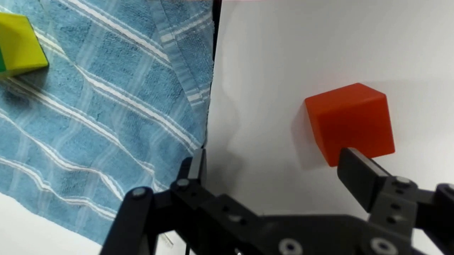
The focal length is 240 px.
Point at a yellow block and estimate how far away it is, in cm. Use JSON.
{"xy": [22, 54], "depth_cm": 22.4}
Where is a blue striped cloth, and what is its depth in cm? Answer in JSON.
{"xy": [103, 114], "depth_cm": 25.9}
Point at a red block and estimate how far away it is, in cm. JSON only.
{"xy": [347, 110], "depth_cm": 17.9}
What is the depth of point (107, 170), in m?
0.276
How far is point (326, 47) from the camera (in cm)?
21.3
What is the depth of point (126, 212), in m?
0.094
